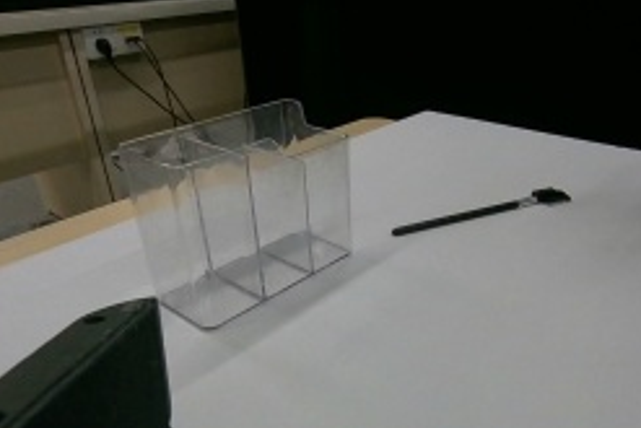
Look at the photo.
Input: Width of the organizer at [237, 177] please.
A. 31 mm B. 65 mm C. 133 mm D. 15 mm
Output: C.
Input: What's the distance from my viewpoint to the organizer at [237, 177]?
A. 542 mm B. 301 mm
Output: B.
Input: Calculate the distance from the pen at [546, 195] to the organizer at [237, 177].
A. 282 mm B. 135 mm
Output: A.
